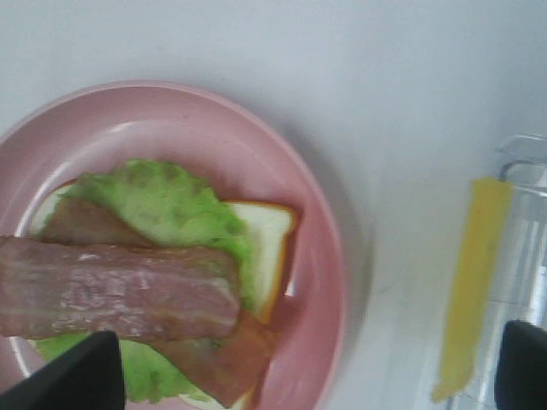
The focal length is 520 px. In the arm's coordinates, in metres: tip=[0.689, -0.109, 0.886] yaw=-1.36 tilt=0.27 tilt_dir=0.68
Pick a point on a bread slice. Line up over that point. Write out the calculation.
Bread slice: pixel (270, 223)
Going straight down, the gripper lands at: (330, 263)
Offset right in the image: about -0.029 m
Offset up in the image: about 0.017 m
Image right, in the arm's axes = (cos(yaw), sin(yaw)) = (cos(-1.36), sin(-1.36)) = (0.209, -0.978)
Image up, in the arm's axes = (-sin(yaw), cos(yaw)) = (0.978, 0.209)
Move = offset right * image right + offset up * image up = -0.029 * (0.209, -0.978) + 0.017 * (0.978, 0.209) = (0.011, 0.032) m
New position = tip + move = (0.689, -0.109) + (0.011, 0.032) = (0.700, -0.077) m
Length of the move = sqrt(0.011^2 + 0.032^2) = 0.034 m
Lined up before moving (within 0.02 m)? 0.034 >= 0.02, so no
